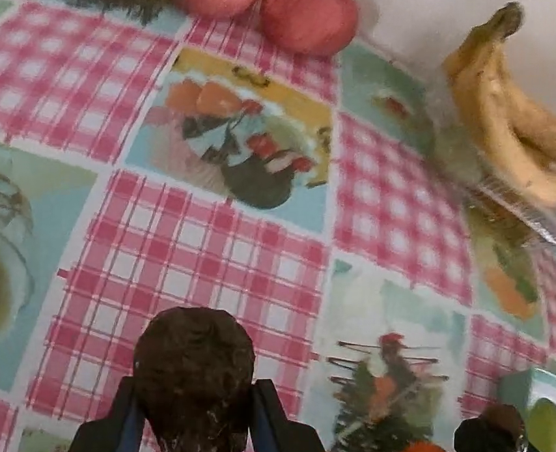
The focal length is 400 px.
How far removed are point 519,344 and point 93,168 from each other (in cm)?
31.9

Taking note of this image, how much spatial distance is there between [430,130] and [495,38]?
113mm

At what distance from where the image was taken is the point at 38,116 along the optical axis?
0.181 m

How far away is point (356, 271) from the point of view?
8.76 inches

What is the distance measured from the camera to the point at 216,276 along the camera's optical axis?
186mm

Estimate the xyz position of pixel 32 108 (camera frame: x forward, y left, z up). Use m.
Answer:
(0.182, 0.128, 0.069)

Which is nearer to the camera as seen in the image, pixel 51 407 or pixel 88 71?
pixel 51 407

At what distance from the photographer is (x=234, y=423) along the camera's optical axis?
9.8 cm

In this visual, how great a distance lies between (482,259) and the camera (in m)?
0.286

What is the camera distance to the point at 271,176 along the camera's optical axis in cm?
22.5

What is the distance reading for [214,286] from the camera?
0.603 ft

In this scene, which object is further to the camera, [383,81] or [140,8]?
[383,81]

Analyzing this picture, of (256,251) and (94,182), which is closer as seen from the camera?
(94,182)

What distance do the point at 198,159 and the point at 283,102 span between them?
84 mm

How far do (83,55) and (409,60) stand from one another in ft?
1.035

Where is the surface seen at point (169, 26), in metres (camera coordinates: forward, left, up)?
(0.259, 0.070, 0.148)

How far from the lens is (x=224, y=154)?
8.58 inches

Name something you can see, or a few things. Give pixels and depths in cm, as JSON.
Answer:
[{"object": "dark wrinkled avocado", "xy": [195, 385], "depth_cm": 9.4}]
